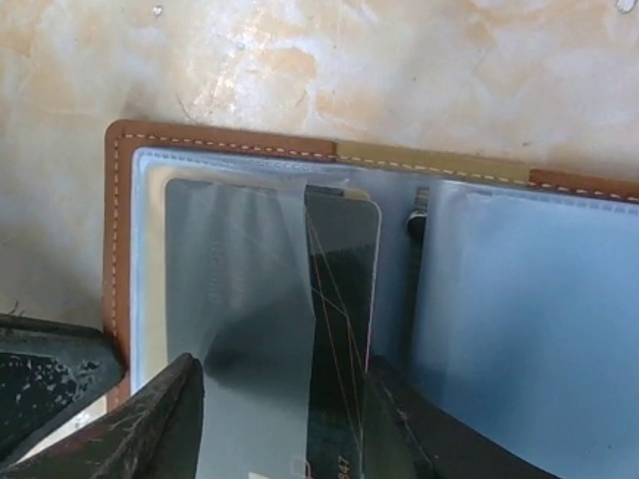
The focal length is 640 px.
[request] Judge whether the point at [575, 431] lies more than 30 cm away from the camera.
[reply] nope
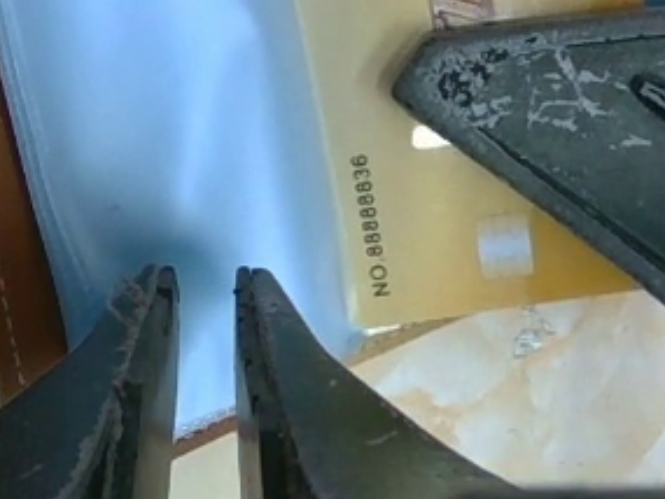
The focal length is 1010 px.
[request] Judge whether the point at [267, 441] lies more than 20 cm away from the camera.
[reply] nope
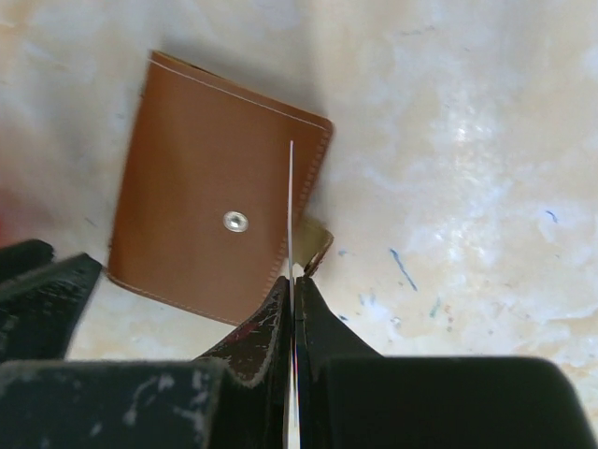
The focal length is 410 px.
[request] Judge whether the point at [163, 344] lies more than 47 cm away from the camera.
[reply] nope
